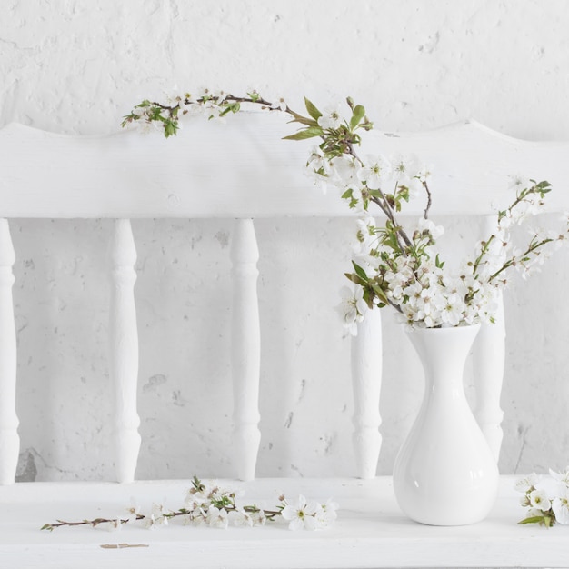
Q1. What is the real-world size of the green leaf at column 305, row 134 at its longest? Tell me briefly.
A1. I'd say 0.04 m.

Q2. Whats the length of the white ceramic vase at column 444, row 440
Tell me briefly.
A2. I'd say 0.19 m.

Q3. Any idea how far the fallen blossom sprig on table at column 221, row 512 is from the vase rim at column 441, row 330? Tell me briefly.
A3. That's roughly 0.28 m.

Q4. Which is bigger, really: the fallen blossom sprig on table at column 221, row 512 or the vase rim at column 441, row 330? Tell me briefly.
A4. Looks like the fallen blossom sprig on table.

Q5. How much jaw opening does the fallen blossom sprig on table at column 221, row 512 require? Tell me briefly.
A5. I'd say 0.04 m.

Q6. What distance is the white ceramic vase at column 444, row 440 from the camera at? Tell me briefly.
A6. Approximately 1.20 m.

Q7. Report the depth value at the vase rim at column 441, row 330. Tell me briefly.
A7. The depth is 1.19 m.

